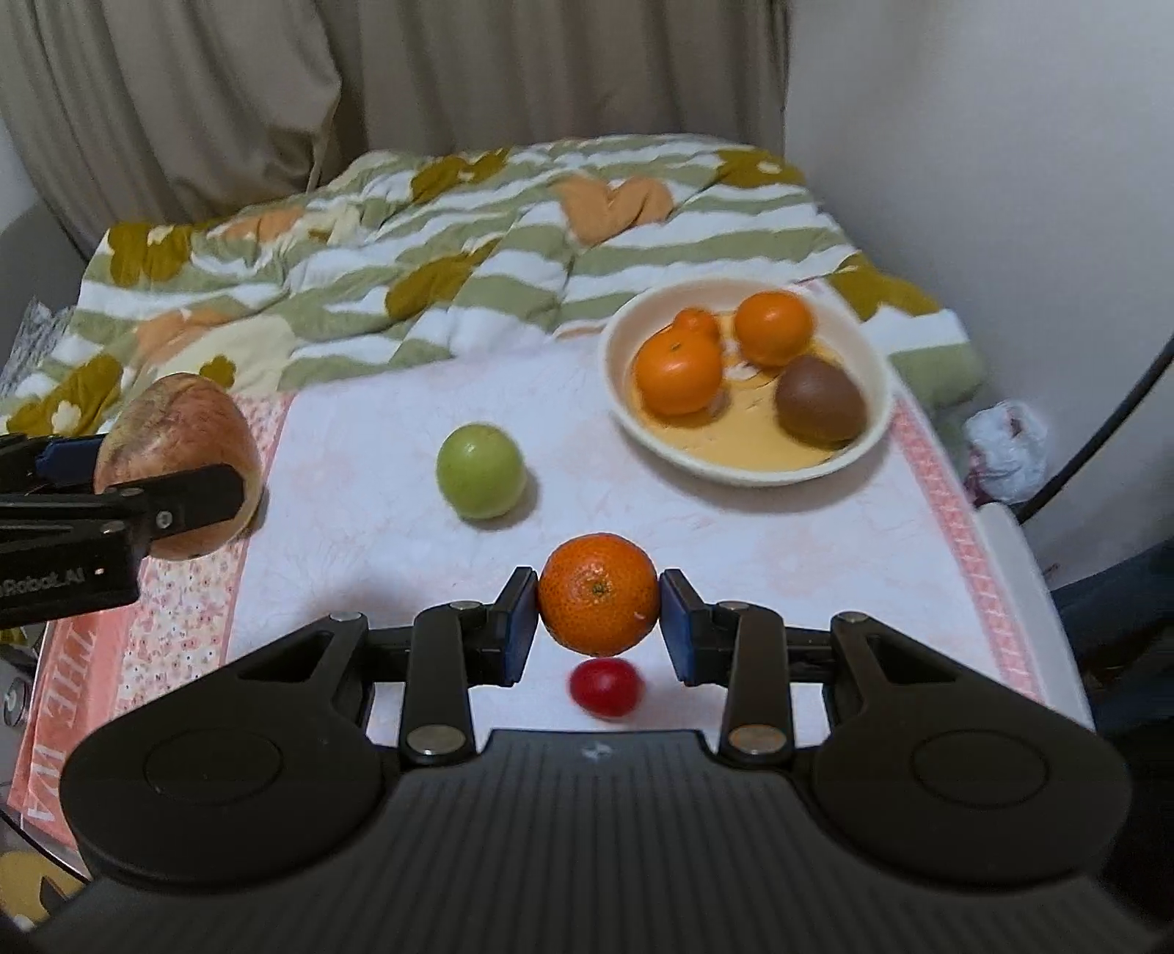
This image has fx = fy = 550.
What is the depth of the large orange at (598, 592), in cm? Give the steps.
Physical size ≈ 3.1 cm
Edge pixels: (598, 533), (598, 655)
Size in pixels = 655 − 533 = 122 px
Depth = focal length × physical size / size in pixels = 550 × 3.1 / 122 = 14.0 cm
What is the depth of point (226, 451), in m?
0.150
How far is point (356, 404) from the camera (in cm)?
39.7
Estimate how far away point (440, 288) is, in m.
0.768
